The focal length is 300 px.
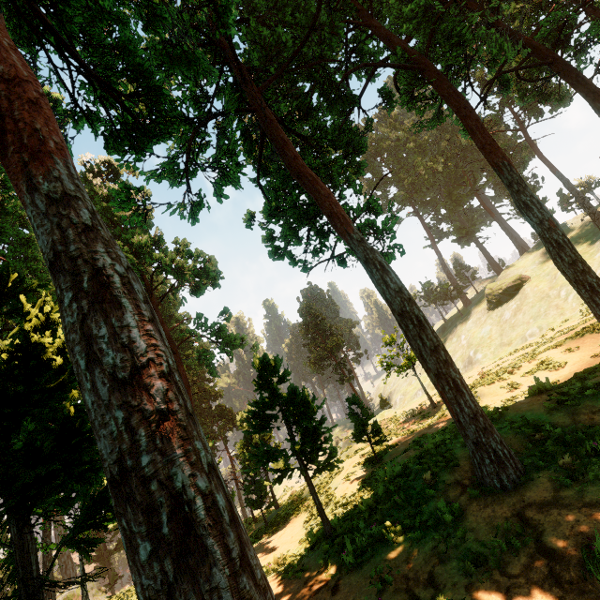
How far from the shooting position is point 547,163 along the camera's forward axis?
42.5m

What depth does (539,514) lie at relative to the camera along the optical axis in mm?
5816

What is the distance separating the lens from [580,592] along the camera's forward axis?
423cm

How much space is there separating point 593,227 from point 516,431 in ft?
157

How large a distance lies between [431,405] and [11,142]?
2974 centimetres

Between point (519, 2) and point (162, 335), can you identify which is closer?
point (162, 335)

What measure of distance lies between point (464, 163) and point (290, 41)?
63.5 meters

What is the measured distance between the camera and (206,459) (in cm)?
168

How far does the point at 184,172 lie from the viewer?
31.2ft

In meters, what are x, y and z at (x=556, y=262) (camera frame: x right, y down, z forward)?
(9.17, -1.33, 10.73)

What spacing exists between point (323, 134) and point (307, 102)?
1.66 meters

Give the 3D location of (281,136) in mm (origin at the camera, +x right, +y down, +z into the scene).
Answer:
(-605, -5415, 9930)

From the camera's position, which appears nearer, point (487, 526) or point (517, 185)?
point (487, 526)

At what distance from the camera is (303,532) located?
44.9 ft

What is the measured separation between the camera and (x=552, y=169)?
42.2 metres

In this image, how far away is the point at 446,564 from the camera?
6.01m

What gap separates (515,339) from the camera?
34.8m

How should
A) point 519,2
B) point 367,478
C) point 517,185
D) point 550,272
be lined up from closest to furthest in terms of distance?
point 517,185, point 367,478, point 519,2, point 550,272

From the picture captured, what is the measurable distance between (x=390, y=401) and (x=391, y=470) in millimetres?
62193

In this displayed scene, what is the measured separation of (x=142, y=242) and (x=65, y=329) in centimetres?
1737

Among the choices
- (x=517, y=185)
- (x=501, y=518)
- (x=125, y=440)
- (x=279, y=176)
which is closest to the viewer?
(x=125, y=440)

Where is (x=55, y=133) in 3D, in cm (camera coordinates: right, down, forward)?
(-204, -139, 250)

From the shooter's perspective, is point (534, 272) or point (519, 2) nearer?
point (519, 2)
